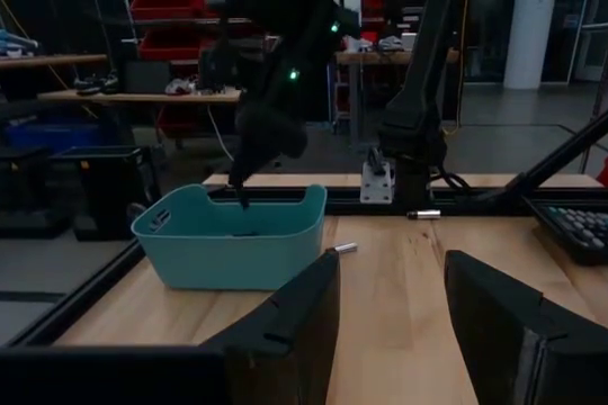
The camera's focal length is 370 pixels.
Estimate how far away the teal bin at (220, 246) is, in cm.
37.4
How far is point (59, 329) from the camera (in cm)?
35.0
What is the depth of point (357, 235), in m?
0.52
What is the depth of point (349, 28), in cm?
36.5
